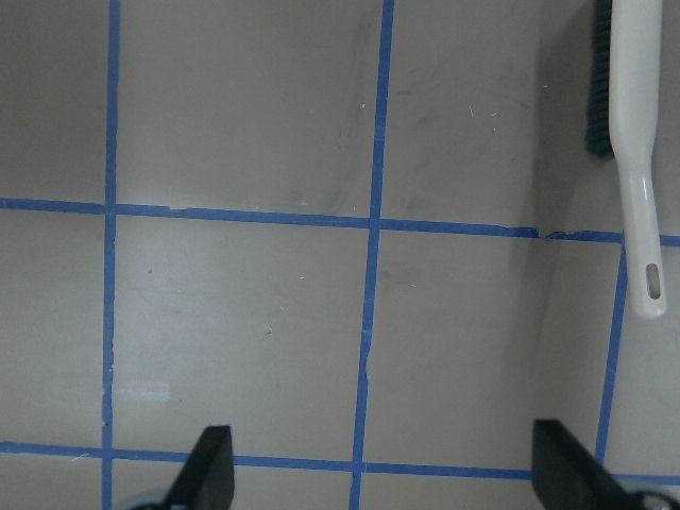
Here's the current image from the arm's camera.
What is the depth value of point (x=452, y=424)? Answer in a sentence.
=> It's 48.2 cm away.
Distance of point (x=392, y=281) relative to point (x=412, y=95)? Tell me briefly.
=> 17.1 cm or so.
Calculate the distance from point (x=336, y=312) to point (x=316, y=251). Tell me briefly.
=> Best guess: 6.2 cm.
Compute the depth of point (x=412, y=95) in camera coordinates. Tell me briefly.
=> Somewhere near 44.5 cm.
